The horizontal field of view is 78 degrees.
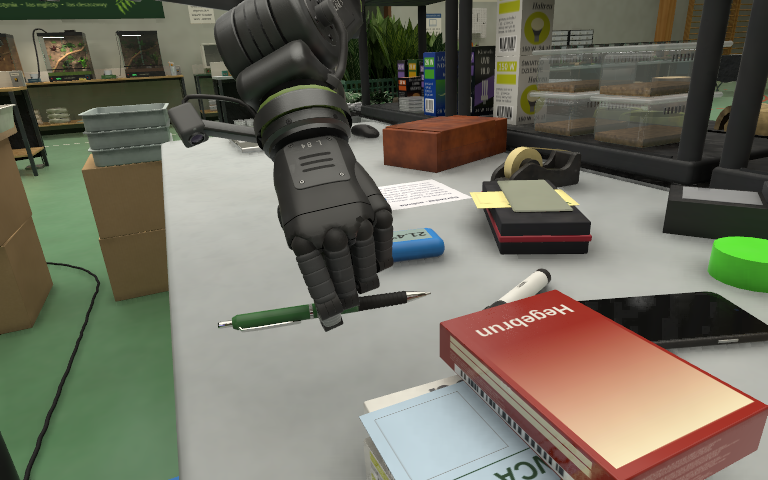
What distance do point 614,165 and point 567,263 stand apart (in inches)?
18.27

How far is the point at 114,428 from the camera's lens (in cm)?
138.0

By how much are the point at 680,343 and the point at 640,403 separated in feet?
0.641

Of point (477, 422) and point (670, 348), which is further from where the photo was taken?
point (670, 348)

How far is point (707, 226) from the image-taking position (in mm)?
577

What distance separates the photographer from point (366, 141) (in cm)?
139.2

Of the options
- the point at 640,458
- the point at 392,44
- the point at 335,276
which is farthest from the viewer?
the point at 392,44

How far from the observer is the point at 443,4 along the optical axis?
34.025ft

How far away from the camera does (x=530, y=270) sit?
1.703ft

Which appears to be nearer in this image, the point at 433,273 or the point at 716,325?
the point at 716,325

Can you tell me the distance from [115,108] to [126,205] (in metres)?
0.545

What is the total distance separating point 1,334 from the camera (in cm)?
191.3

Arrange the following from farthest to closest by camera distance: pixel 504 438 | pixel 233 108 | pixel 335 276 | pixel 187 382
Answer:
pixel 233 108 → pixel 187 382 → pixel 335 276 → pixel 504 438

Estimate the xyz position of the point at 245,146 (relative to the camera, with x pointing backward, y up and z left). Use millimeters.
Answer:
(-1302, 255, 377)

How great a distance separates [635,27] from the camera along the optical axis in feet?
41.815

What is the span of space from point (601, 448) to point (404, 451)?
0.282 ft

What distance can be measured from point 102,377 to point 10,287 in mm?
640

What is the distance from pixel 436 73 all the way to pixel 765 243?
1.124 m

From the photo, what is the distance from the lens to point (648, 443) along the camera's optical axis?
7.51 inches

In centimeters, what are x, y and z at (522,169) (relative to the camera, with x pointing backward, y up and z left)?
(-78.3, 11.5, -22.7)

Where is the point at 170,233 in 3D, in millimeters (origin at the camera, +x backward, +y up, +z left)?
(-694, 9, 310)

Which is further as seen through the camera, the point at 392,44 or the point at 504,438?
the point at 392,44

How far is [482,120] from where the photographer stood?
1075mm
